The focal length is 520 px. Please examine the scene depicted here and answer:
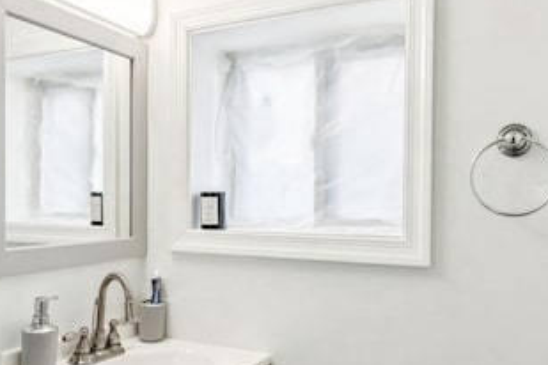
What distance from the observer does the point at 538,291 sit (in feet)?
4.41

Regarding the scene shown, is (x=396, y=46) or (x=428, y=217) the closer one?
(x=428, y=217)

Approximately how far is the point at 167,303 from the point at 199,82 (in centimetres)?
80

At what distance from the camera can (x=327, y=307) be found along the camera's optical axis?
5.16 ft

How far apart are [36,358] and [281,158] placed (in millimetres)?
1027

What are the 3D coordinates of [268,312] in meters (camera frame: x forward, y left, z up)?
(1.66, 0.02, -0.42)

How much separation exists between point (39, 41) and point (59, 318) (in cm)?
82

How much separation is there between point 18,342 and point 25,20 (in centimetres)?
89

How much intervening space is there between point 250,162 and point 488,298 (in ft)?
3.08

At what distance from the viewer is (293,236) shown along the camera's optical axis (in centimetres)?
163

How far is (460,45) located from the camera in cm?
146

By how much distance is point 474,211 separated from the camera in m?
1.42

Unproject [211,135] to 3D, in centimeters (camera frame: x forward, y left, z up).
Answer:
(195, 23, 17)

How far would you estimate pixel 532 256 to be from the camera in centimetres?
135

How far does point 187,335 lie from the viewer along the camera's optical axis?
1.78 metres

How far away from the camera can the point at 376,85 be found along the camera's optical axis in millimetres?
1774

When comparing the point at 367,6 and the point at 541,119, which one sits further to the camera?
the point at 367,6

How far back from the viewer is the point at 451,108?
4.79 feet

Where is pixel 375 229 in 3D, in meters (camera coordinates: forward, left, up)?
(1.70, -0.33, -0.16)

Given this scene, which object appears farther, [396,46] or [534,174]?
[396,46]

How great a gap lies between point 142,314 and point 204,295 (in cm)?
22
